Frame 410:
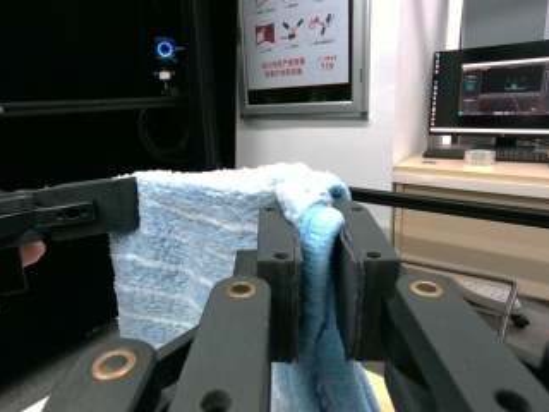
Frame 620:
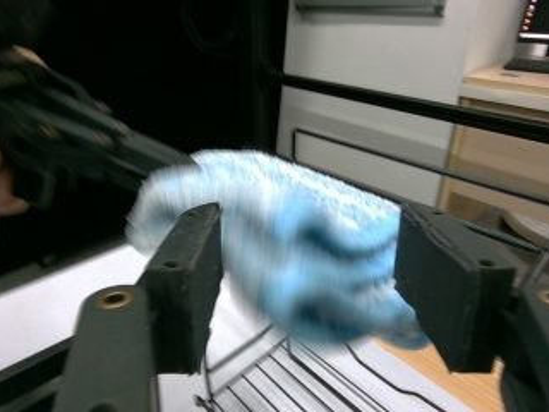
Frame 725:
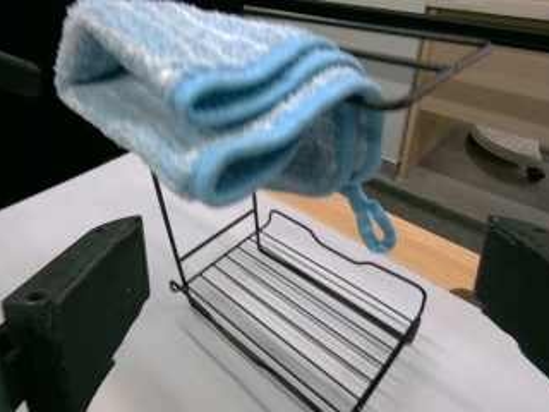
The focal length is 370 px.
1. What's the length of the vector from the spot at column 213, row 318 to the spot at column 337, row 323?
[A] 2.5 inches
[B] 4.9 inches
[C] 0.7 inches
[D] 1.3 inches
[B] 4.9 inches
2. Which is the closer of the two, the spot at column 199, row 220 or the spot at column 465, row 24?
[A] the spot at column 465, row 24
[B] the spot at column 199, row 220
[B] the spot at column 199, row 220
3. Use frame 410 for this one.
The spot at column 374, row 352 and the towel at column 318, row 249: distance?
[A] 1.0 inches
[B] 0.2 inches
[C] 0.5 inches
[A] 1.0 inches
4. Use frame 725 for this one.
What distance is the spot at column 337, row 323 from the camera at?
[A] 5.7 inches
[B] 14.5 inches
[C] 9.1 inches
[B] 14.5 inches
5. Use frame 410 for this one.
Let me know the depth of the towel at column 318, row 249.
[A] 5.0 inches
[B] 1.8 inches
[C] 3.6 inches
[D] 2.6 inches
[C] 3.6 inches
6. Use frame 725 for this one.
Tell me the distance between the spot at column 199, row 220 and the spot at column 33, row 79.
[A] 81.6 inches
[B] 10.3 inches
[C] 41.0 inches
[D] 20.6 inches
[B] 10.3 inches
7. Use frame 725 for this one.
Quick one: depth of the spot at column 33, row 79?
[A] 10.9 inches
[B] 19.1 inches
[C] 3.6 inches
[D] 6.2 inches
[A] 10.9 inches
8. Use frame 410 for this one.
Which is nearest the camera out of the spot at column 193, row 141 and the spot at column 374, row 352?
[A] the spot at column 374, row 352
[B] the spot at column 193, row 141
[A] the spot at column 374, row 352
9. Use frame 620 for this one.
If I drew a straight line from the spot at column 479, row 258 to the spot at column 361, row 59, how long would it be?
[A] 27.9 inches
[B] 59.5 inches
[B] 59.5 inches
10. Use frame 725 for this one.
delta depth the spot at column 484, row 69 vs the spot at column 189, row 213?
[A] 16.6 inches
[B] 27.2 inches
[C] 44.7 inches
[B] 27.2 inches
